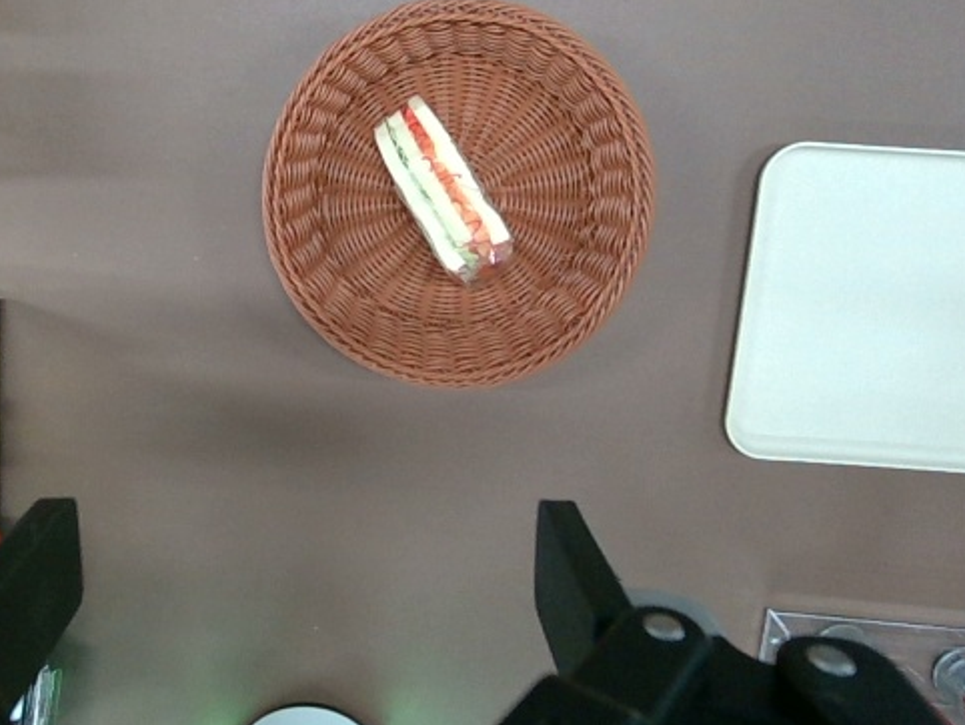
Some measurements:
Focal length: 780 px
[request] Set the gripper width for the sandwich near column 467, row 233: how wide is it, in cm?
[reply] 5.0 centimeters
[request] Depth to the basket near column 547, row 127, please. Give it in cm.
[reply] 61.7 centimeters
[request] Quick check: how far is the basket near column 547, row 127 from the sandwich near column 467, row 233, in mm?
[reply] 137 millimeters
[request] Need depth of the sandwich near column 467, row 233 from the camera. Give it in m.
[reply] 0.541 meters
